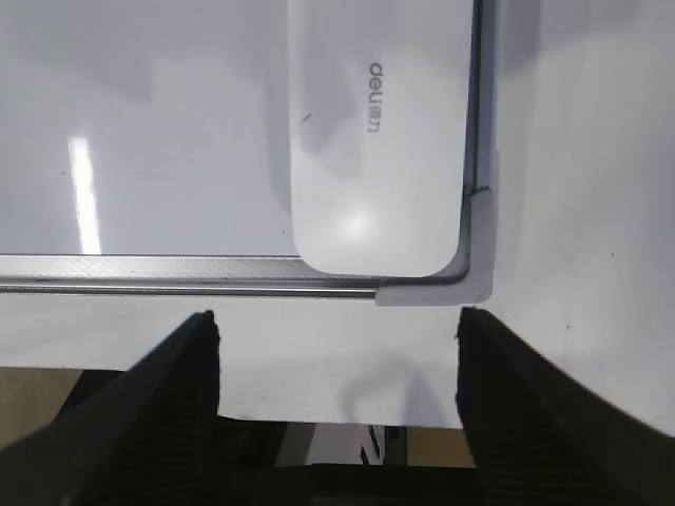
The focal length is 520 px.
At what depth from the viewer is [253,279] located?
228mm

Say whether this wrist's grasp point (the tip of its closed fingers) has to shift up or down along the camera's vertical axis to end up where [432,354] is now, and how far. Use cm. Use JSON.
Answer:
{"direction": "down", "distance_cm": 3.0}

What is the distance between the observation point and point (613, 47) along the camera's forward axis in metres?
0.203

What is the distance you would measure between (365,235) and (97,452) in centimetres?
13.2

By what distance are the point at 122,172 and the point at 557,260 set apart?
0.194 meters

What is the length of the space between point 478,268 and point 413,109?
0.073 meters

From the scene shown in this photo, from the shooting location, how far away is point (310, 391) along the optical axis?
0.829ft

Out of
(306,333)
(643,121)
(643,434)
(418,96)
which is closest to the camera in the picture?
(643,434)

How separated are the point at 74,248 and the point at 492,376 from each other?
0.210 m

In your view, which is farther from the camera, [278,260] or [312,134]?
[278,260]

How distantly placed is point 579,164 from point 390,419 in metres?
0.144

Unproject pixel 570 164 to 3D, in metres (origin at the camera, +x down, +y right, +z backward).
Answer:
(-0.028, 0.094, -0.214)

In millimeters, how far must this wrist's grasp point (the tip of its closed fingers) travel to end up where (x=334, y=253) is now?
75

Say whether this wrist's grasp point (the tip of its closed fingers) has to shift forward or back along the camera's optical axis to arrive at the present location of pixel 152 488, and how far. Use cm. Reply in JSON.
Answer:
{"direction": "back", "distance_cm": 4.0}

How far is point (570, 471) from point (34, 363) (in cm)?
27.7

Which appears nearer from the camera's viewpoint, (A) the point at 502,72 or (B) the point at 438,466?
(A) the point at 502,72

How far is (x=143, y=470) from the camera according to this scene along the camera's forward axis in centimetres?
7.8

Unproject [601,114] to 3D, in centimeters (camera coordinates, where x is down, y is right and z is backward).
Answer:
(-4.8, 10.5, -20.8)

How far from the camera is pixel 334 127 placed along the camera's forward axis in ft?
0.589

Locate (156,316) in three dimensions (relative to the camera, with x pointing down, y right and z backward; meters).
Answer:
(0.040, -0.089, -0.253)

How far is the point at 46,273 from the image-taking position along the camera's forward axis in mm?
244

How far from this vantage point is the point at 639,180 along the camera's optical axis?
212 mm

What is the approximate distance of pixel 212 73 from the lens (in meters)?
0.219

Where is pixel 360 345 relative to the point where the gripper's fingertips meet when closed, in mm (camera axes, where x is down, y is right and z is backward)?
(27, 11, -122)

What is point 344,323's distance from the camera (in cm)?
24.2

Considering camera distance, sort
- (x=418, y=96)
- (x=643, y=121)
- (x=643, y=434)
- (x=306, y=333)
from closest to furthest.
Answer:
(x=643, y=434), (x=418, y=96), (x=643, y=121), (x=306, y=333)
